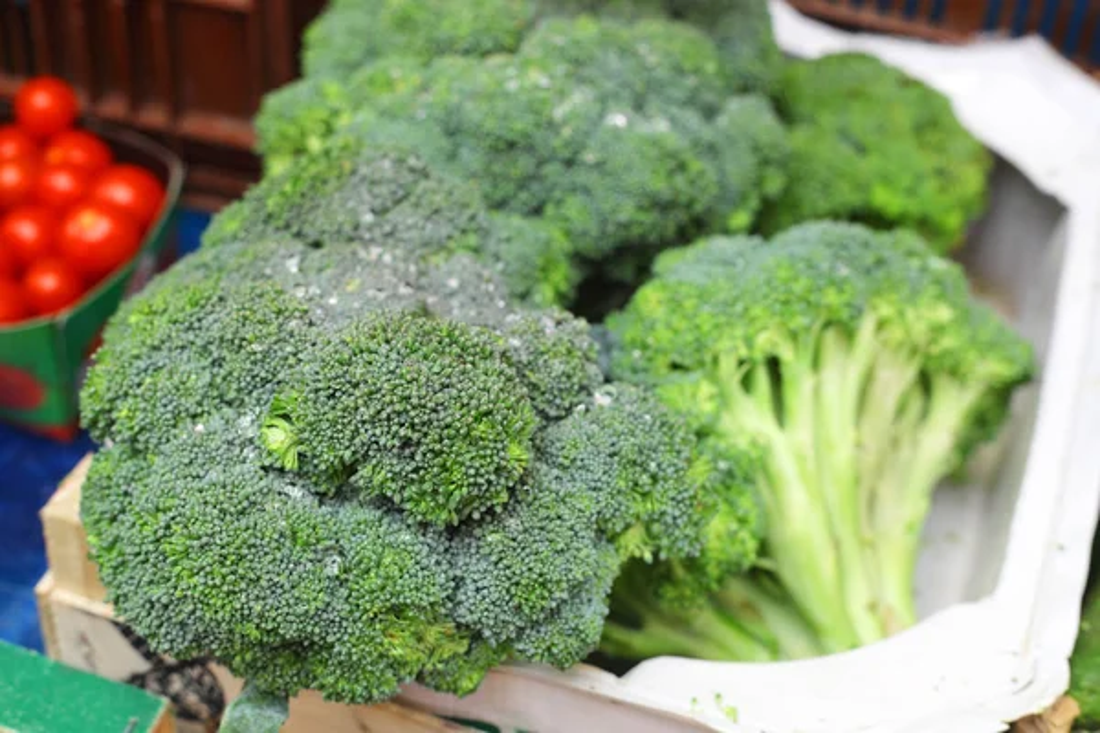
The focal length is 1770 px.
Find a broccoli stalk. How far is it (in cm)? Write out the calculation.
Location: (818, 418)
Edges: (785, 653), (844, 224)
Size in pixels = sqrt((844 - 785)**2 + (653 - 224)**2) = 433 px
True size ~ 13.4 cm
Distance from the camera = focal length * true size / size in pixels = 1770 * 13.4 / 433 = 54.8 cm
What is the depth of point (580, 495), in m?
0.479
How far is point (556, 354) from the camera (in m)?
0.496
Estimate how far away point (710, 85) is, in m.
0.610
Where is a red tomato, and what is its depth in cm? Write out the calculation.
Location: (98, 240)
Edges: (57, 240), (140, 240)
Size in pixels = 140 - 57 = 83 px
True size ~ 3.1 cm
Distance from the camera = focal length * true size / size in pixels = 1770 * 3.1 / 83 = 66.1 cm
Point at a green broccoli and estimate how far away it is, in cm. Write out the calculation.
Location: (367, 466)
Edges: (87, 422), (747, 526)
Size in pixels = sqrt((747 - 87)**2 + (526 - 422)**2) = 668 px
True size ~ 17.5 cm
Distance from the camera = focal length * true size / size in pixels = 1770 * 17.5 / 668 = 46.4 cm
